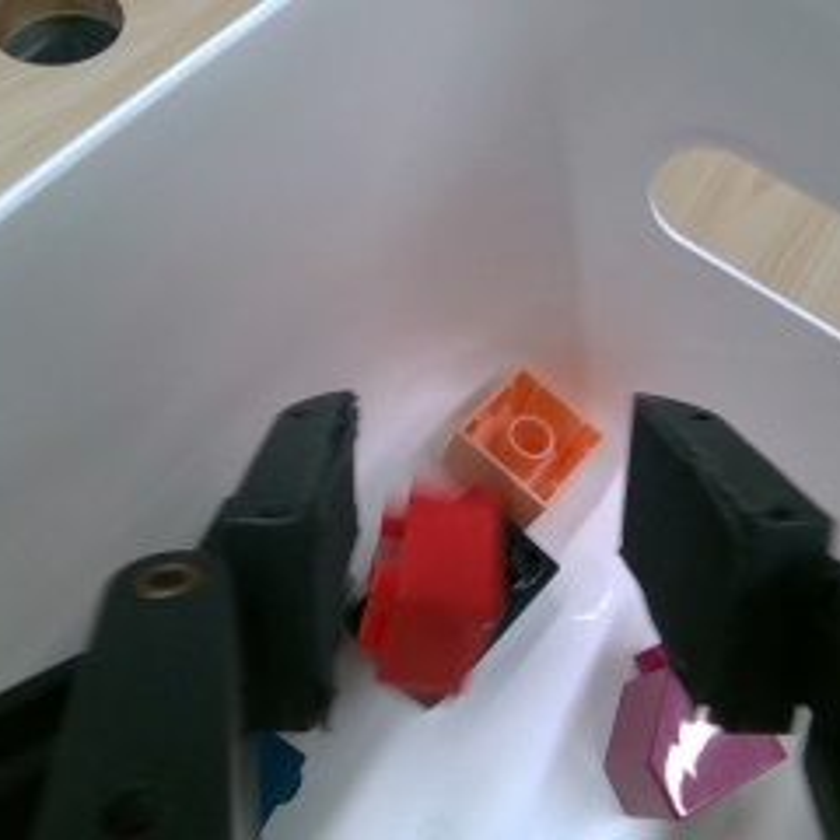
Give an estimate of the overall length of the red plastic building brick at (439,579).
roughly 0.047 m

